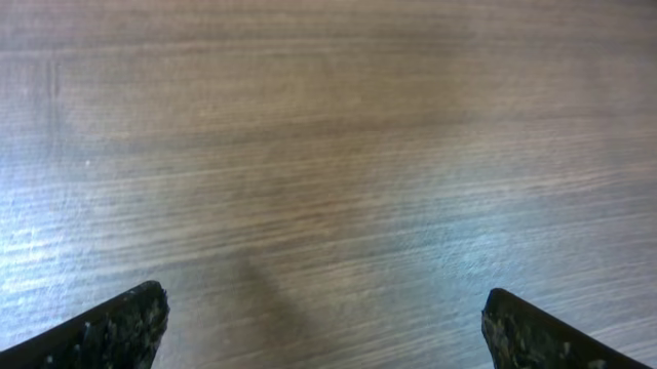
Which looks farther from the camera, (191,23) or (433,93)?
(433,93)

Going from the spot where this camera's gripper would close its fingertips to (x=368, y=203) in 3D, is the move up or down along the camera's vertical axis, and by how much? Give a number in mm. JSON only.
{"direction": "up", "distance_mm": 24}

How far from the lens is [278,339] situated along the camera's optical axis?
150 millimetres

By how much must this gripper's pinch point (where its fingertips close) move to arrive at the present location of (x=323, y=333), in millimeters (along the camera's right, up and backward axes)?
(-1, -36, -60)

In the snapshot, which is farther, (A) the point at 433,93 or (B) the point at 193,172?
(A) the point at 433,93

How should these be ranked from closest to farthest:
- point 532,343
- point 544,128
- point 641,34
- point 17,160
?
point 532,343 < point 17,160 < point 544,128 < point 641,34

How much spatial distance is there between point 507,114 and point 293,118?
0.466ft

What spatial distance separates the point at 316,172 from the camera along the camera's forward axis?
0.173 m

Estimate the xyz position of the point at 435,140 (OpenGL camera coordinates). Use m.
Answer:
(0.063, 0.026, -0.197)

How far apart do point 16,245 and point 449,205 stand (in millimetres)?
203

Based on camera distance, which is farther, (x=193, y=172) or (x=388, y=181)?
(x=388, y=181)

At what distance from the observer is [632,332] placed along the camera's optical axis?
201 mm

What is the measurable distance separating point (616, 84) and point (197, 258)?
0.317 metres

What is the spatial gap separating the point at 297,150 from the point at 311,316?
8.2cm

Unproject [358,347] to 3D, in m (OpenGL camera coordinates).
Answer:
(0.014, -0.078, -0.158)

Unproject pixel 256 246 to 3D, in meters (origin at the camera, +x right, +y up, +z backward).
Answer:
(-0.034, -0.029, -0.157)

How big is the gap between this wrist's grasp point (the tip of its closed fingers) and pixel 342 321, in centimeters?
7.2

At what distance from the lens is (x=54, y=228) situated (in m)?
0.138

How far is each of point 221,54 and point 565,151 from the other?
0.226 m

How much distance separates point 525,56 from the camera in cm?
23.3

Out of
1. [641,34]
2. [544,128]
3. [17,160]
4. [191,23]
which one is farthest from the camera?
[641,34]

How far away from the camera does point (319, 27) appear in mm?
195

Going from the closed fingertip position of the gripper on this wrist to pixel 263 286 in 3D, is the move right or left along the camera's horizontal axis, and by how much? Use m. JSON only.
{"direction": "left", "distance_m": 0.029}

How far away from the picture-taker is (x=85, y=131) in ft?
0.492

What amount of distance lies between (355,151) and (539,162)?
0.126 metres

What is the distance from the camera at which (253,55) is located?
18.0 centimetres

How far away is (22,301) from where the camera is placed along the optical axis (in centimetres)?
13.0
